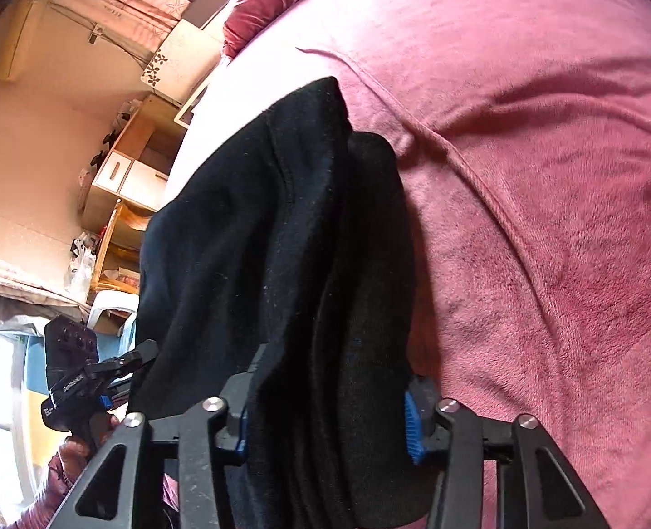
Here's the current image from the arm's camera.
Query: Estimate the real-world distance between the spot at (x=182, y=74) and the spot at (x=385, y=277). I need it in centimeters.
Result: Somewhere around 204.0 cm.
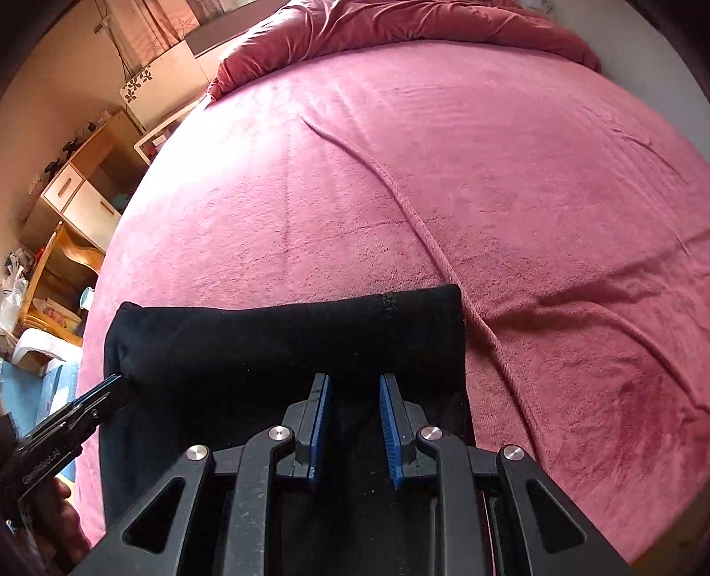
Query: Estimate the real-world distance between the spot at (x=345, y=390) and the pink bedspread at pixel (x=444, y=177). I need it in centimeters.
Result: Somewhere around 20.0 cm.
